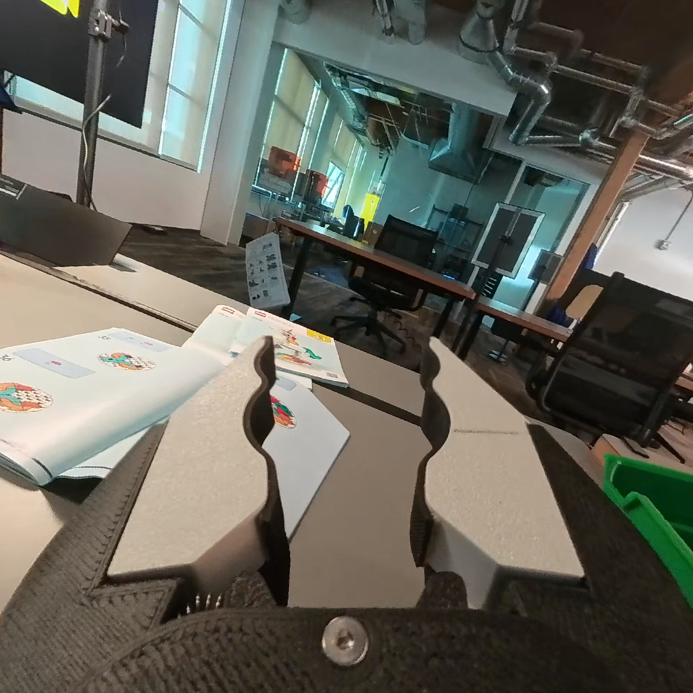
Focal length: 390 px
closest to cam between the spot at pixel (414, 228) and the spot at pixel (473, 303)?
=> the spot at pixel (473, 303)
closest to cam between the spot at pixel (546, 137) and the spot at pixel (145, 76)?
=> the spot at pixel (145, 76)
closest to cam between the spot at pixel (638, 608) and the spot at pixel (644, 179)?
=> the spot at pixel (638, 608)
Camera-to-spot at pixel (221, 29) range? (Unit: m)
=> 4.65 metres
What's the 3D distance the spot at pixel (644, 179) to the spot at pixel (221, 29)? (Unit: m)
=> 5.38 metres
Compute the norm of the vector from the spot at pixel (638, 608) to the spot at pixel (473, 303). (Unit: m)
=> 2.02 metres
